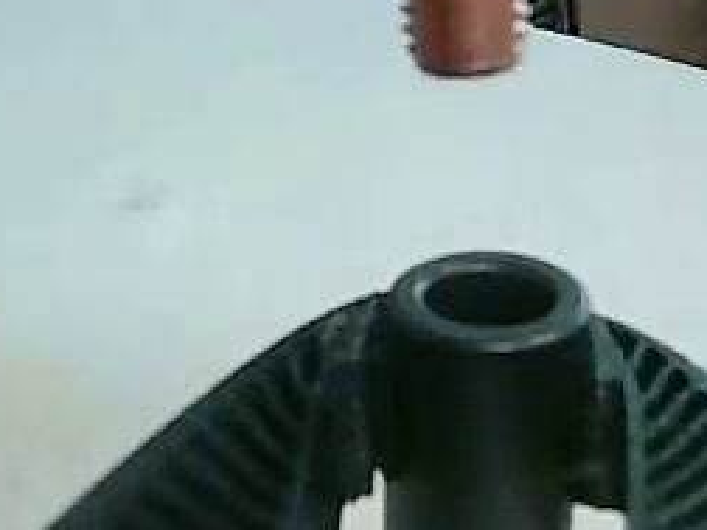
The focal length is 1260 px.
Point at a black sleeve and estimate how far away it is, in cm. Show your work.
Location: (483, 469)
Opposite edges: (375, 448), (587, 470)
Span in the image = √((587 - 375)² + (470 - 448)²) = 213 px
Physical span ≈ 2.1 cm
Distance from the camera = focal length × physical span / span in the image = 1260 × 2.1 / 213 = 12.4 cm
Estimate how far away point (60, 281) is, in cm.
37.5
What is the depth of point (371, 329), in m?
0.126
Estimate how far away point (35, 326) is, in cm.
35.6
